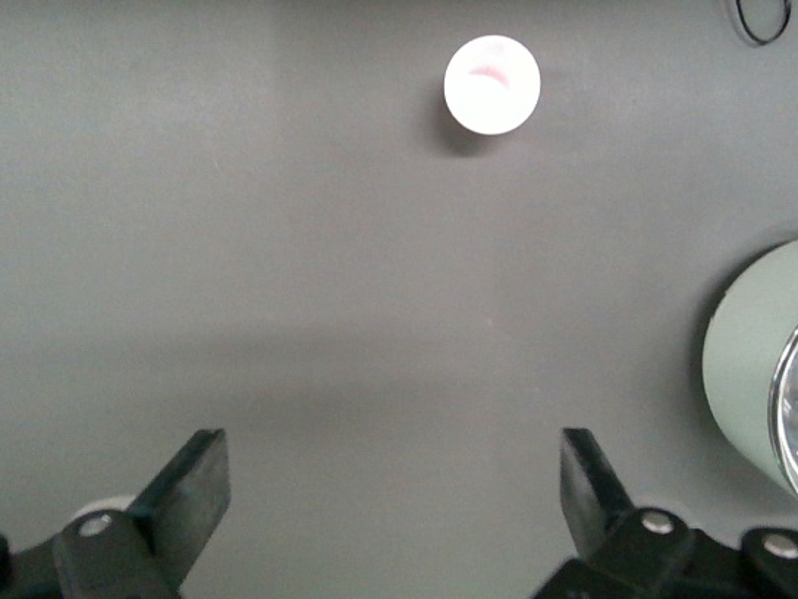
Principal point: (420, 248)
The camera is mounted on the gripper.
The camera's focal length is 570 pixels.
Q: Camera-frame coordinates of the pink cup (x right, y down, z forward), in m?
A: (0.065, -0.151, 0.530)
